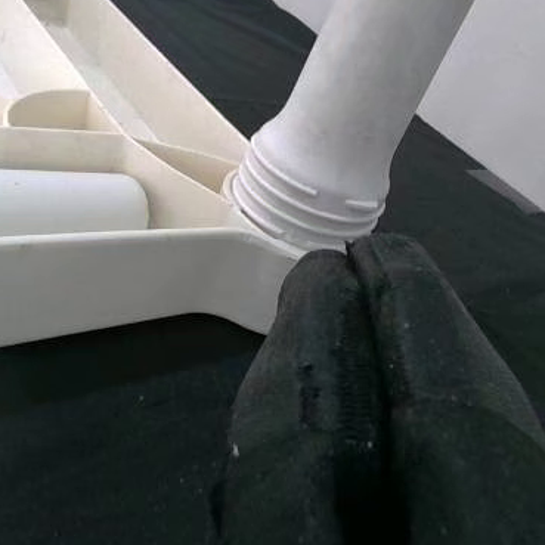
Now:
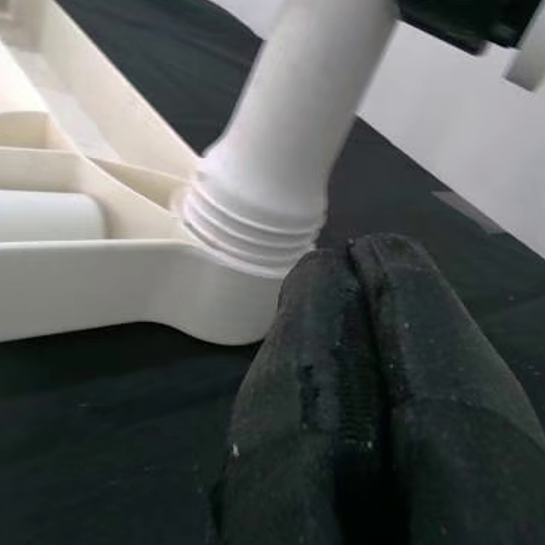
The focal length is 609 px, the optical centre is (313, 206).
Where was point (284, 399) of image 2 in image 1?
on the gripper
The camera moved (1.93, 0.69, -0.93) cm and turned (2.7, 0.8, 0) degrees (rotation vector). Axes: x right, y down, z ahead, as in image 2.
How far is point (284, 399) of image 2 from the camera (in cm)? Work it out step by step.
In image 1: it moves with the camera, so can't triangulate
Depth by eye ≈ 6.3 cm
